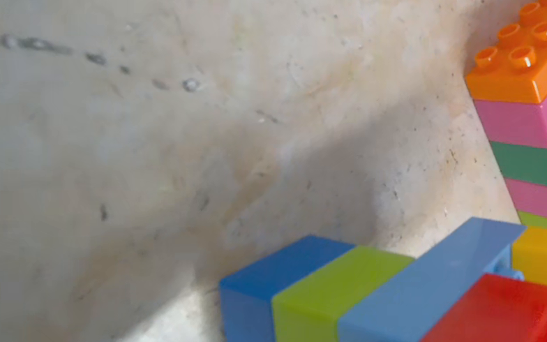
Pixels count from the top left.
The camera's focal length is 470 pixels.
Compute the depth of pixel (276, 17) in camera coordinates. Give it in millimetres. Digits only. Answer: 125
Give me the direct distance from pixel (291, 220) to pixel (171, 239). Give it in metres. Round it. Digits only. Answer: 0.03
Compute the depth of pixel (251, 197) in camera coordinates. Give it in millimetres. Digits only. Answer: 131
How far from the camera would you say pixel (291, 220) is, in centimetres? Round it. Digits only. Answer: 14
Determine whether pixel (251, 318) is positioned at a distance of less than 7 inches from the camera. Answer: yes
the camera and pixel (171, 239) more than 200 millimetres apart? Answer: no
